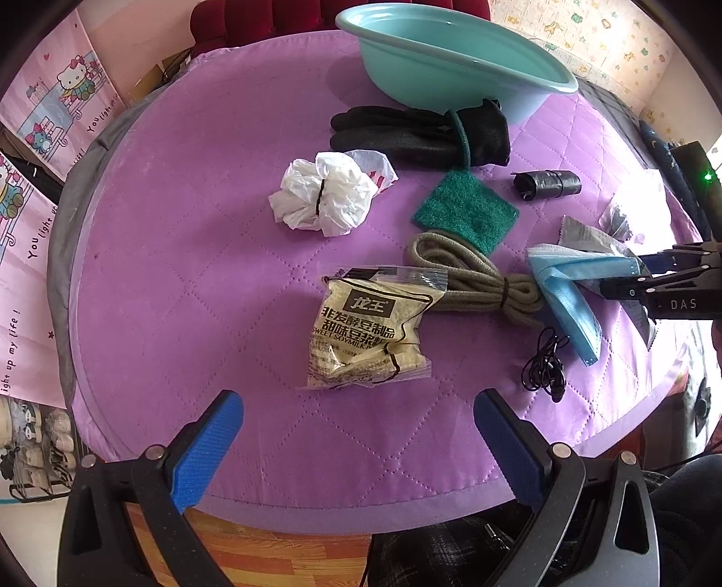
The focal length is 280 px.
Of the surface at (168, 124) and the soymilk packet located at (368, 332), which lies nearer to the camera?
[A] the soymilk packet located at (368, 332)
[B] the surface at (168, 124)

[A]

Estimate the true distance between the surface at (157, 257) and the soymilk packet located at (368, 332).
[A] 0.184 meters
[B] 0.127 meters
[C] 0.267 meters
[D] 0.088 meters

[A]

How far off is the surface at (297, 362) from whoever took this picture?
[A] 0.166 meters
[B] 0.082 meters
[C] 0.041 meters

[A]

